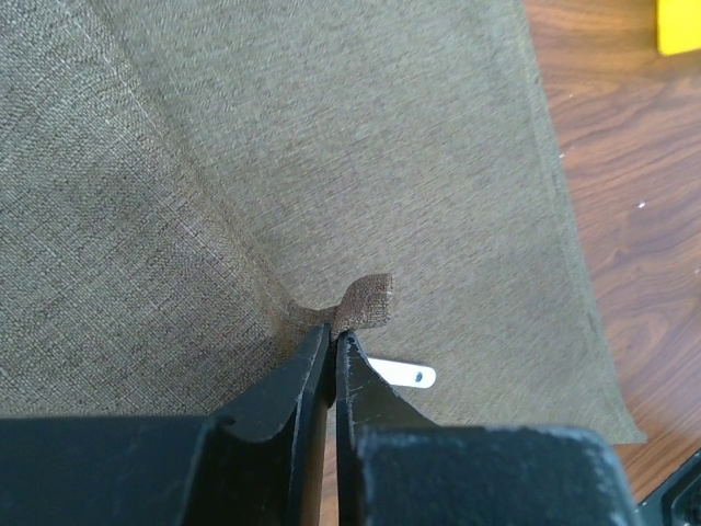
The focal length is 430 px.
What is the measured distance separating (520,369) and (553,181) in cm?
12.4

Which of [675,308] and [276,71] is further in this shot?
[675,308]

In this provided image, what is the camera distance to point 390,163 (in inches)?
8.16

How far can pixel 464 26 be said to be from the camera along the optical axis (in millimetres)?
218

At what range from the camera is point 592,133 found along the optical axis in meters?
0.282

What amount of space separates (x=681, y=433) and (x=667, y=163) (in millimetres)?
274

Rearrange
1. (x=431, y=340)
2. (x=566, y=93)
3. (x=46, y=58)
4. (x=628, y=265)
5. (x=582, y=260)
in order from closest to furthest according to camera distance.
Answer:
(x=46, y=58) < (x=431, y=340) < (x=566, y=93) < (x=582, y=260) < (x=628, y=265)

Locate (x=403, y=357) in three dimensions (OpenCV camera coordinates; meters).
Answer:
(0.025, 0.049, 0.228)

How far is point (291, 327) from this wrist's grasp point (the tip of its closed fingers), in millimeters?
43

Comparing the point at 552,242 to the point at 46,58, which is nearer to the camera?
the point at 46,58

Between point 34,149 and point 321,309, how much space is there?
121mm

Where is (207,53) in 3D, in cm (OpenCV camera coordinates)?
(-5.7, -8.1, 16.0)

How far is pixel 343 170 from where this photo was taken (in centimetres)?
19.5

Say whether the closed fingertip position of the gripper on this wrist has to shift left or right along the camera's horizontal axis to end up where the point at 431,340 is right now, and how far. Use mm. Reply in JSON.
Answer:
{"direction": "right", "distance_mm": 49}

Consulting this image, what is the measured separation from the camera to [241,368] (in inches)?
6.82

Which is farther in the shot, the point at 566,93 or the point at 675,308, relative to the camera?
the point at 675,308

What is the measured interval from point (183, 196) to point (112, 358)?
2.54 inches

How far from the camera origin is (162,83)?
0.154 m

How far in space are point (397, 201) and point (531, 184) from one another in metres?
0.100

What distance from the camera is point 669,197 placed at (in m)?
0.343

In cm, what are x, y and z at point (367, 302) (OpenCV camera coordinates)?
(0.3, 1.3, 15.1)

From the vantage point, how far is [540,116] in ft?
0.837

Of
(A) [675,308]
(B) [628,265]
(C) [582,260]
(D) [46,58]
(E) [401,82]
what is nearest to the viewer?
(D) [46,58]

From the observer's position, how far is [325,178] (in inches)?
7.55

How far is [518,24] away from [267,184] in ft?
0.565

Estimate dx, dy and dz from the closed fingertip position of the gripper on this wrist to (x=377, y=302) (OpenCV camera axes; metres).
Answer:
(0.015, -0.011, 0.004)

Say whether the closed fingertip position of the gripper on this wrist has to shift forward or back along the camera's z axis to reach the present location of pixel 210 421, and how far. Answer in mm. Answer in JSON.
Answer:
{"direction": "back", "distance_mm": 115}
